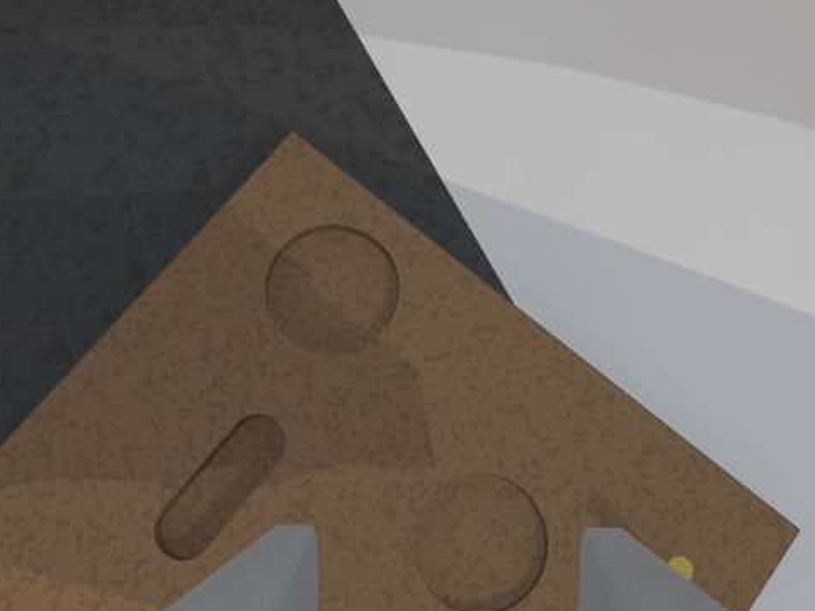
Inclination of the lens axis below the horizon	77 degrees
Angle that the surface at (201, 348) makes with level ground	0 degrees
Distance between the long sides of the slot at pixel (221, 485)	1.1 cm
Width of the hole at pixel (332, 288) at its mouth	2.7 cm
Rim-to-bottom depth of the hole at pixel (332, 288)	0.4 cm
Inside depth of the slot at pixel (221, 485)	0.7 cm
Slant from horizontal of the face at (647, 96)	0 degrees
